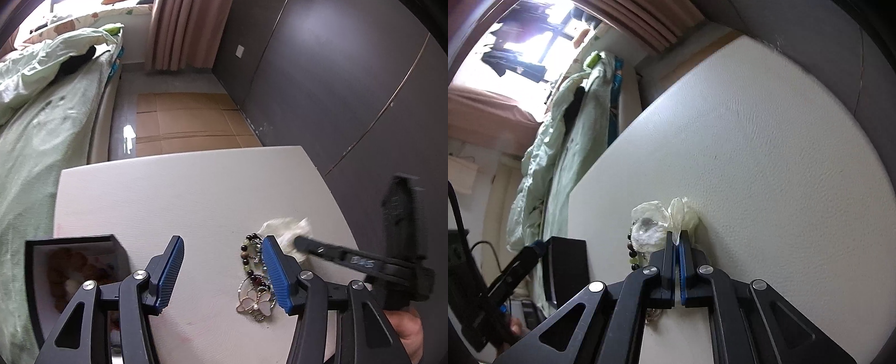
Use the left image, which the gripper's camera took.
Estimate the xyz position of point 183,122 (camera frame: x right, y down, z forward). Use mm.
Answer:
(-228, -341, 987)

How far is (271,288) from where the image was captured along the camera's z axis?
179mm

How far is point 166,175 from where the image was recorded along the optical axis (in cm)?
23.5

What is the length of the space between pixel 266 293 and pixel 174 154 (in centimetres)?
22.0

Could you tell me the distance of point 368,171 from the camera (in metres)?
0.484

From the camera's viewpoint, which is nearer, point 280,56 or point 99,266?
point 99,266

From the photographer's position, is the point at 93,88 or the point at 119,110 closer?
the point at 93,88

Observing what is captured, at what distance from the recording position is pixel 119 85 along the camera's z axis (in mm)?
1092

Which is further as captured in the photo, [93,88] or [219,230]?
[93,88]

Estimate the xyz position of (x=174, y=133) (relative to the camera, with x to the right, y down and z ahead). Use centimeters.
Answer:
(-26.3, -25.9, 91.6)

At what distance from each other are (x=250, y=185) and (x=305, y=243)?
0.117 metres

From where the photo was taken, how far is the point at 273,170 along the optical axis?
11.57 inches

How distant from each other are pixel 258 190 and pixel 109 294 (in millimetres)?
231

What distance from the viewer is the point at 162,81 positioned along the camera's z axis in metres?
1.225

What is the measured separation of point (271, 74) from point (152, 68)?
99.9 centimetres

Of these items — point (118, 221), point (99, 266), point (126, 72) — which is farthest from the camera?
point (126, 72)

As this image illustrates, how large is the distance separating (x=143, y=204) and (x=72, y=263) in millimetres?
112

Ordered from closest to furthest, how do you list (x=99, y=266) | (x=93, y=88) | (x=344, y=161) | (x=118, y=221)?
(x=99, y=266) → (x=118, y=221) → (x=93, y=88) → (x=344, y=161)

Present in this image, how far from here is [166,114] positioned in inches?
39.27

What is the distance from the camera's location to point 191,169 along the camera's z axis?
25.2 centimetres

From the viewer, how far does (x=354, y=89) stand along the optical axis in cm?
46.8

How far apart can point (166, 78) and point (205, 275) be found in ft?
5.008

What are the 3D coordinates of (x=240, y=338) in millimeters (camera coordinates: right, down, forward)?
(19, 166, 141)
